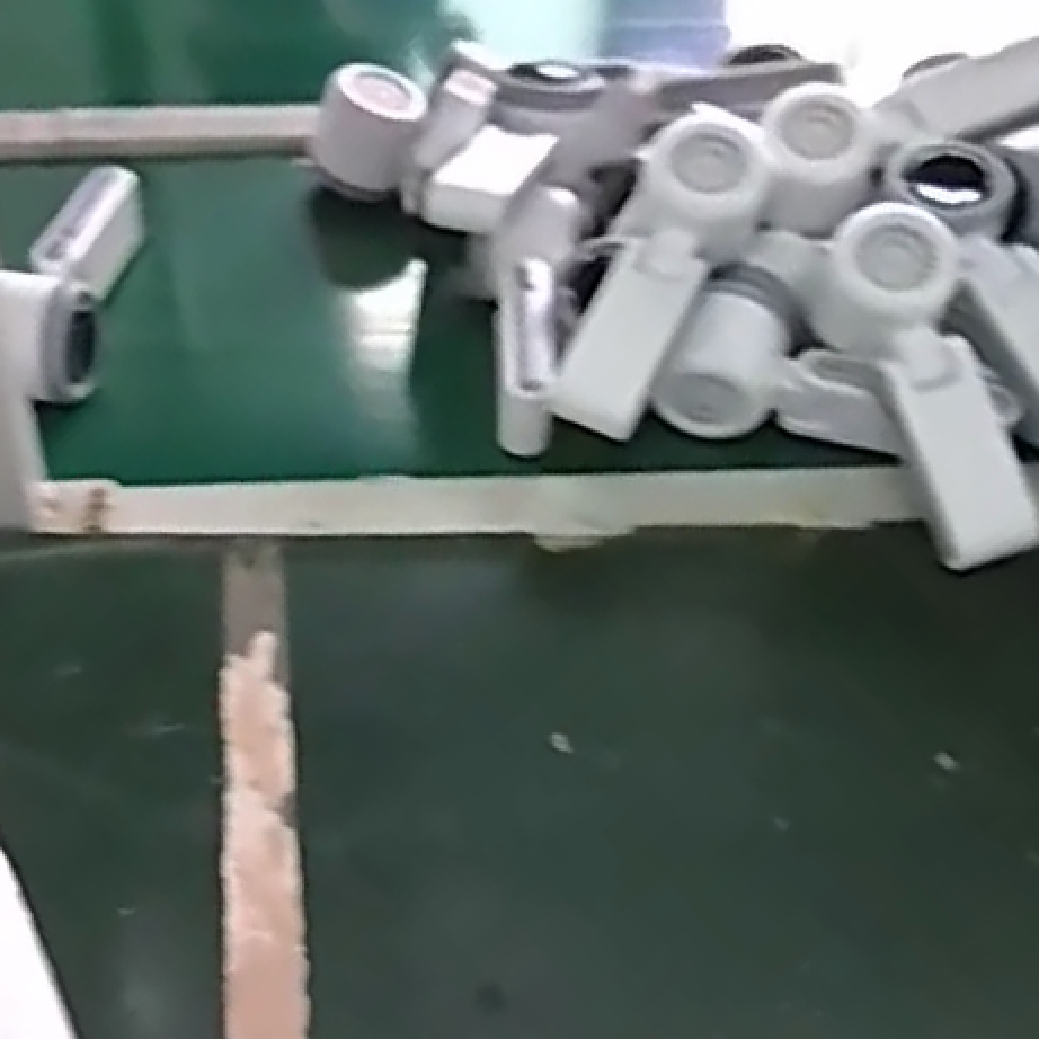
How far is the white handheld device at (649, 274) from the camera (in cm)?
64.1
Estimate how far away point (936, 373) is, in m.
0.602
